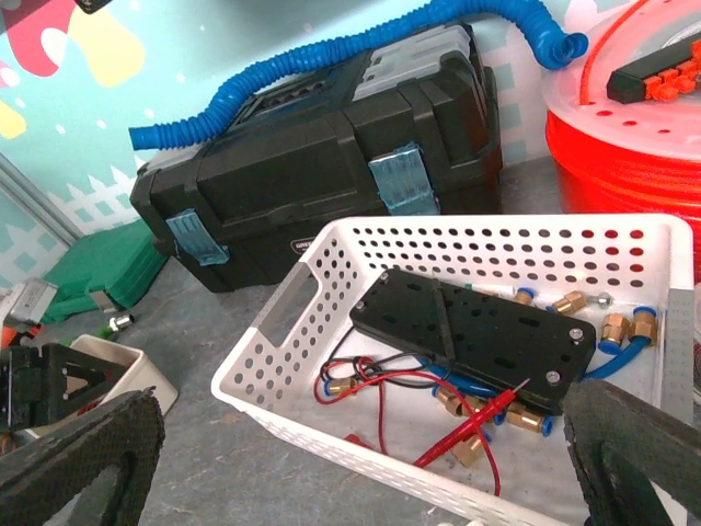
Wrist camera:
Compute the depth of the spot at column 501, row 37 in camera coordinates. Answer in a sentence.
The camera is 475 millimetres from the spot at column 501, row 37.

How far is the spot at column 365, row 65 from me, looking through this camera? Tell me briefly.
About 439 millimetres from the camera.

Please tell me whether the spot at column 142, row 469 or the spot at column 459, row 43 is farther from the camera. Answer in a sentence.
I think the spot at column 459, row 43.

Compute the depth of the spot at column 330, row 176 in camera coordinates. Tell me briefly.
Maybe 399 millimetres.

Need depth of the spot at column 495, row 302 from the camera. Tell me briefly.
Looks like 344 millimetres.

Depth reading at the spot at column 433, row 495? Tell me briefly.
Roughly 253 millimetres.

